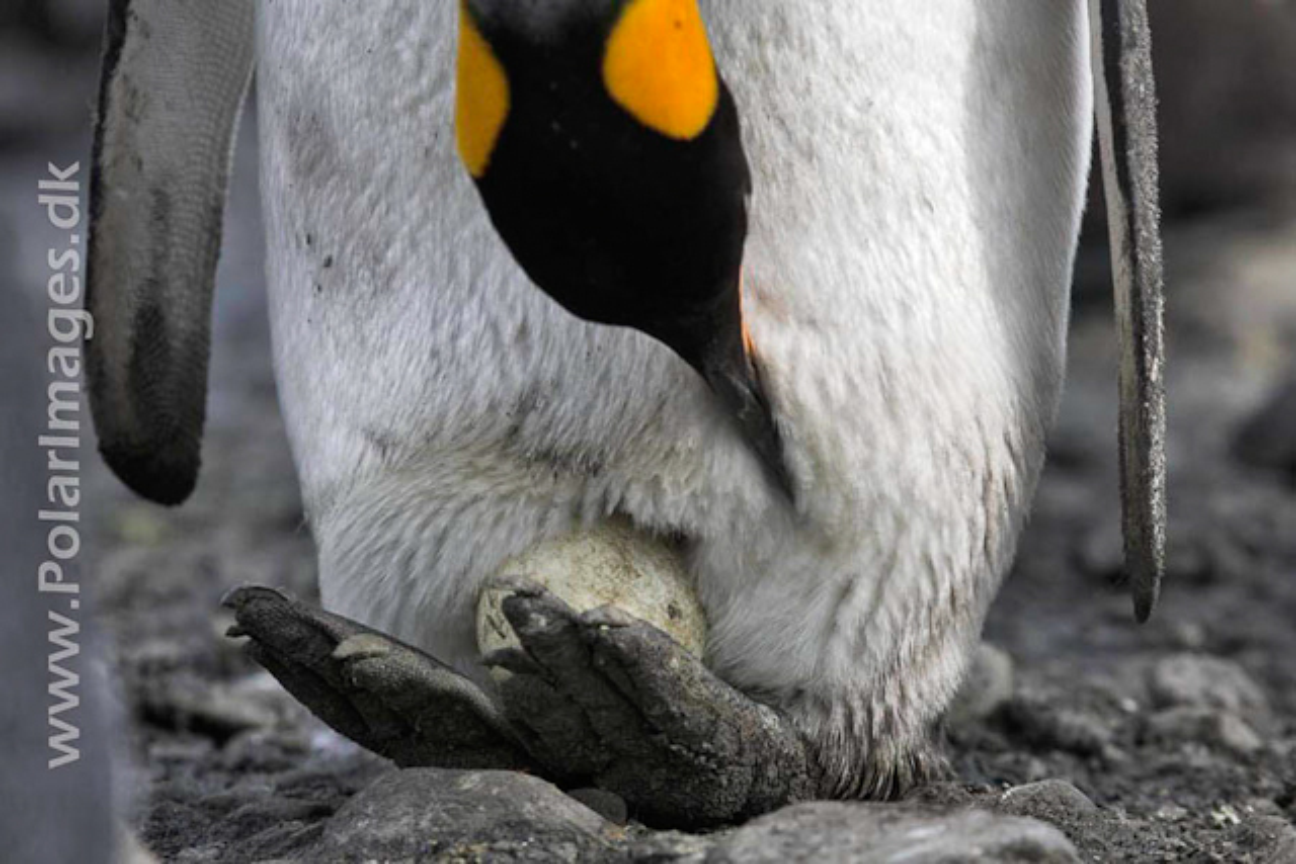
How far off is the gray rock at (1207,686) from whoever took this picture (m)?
1.359 metres
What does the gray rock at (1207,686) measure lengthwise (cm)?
5.0 centimetres
